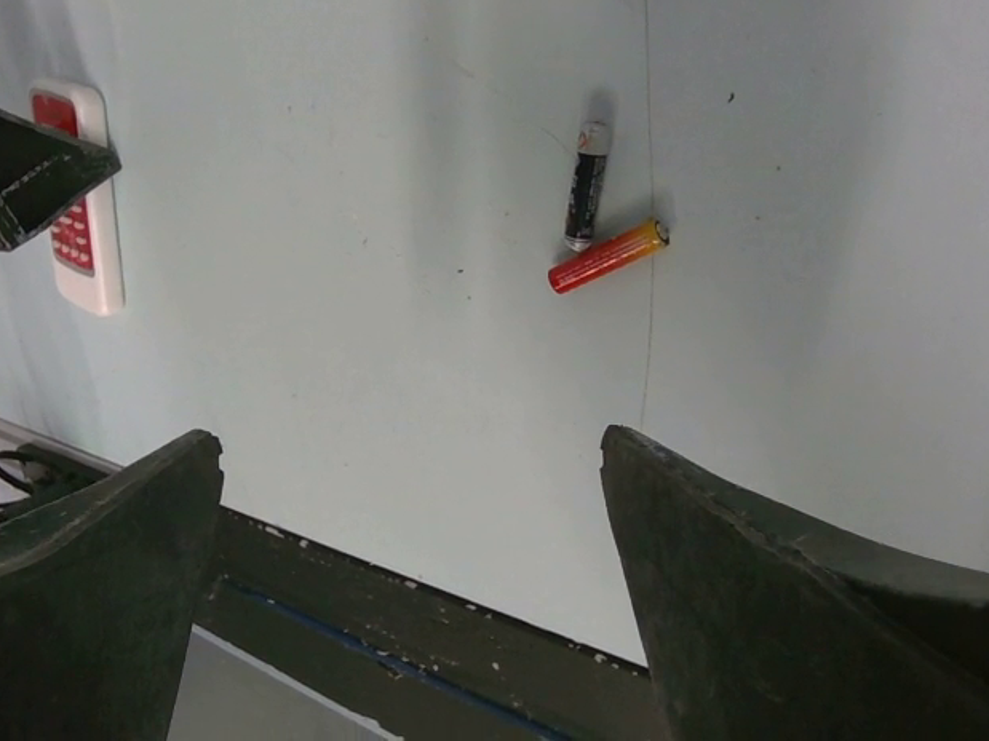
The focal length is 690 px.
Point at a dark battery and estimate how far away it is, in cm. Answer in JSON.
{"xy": [593, 146], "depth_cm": 22.6}
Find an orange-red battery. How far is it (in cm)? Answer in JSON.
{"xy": [644, 238], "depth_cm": 22.3}
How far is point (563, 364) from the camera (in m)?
0.266
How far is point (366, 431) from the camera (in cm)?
34.3
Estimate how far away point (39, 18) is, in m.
0.381
